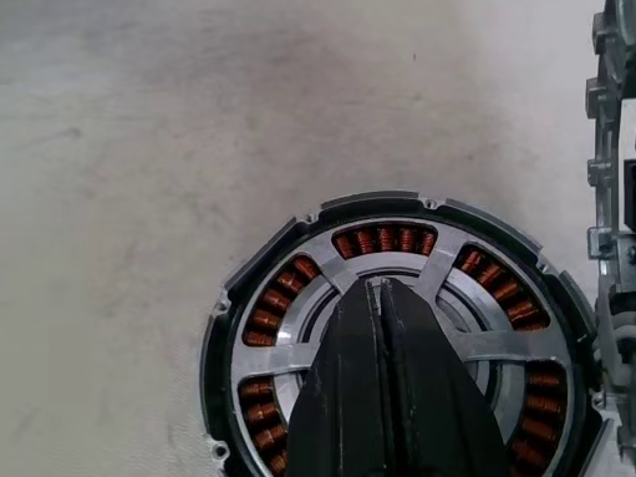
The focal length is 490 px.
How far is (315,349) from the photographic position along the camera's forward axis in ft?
0.324

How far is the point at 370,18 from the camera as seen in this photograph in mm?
221

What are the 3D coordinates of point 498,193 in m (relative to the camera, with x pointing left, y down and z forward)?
(-0.060, -0.015, 0.161)

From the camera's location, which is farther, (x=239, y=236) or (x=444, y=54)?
(x=444, y=54)

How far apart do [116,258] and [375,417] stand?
4.47 inches

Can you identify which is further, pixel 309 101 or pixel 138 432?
pixel 309 101

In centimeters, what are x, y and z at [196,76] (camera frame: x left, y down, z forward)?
(5.1, -6.8, 20.5)

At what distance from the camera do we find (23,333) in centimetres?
13.8

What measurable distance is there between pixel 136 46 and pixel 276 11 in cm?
6.7

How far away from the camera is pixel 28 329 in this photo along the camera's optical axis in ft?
0.455

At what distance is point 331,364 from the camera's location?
0.075 m

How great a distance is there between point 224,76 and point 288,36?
0.036 m

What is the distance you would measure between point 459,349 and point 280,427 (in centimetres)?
4.1

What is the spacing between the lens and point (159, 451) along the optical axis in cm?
11.9

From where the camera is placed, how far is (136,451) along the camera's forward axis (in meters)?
0.119

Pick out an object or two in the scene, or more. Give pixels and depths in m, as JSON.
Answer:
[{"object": "spoked rotor", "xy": [438, 264], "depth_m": 0.117}, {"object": "motor housing", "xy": [235, 335], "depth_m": 0.108}]

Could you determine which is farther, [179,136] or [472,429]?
[179,136]

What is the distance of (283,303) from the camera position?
0.369ft
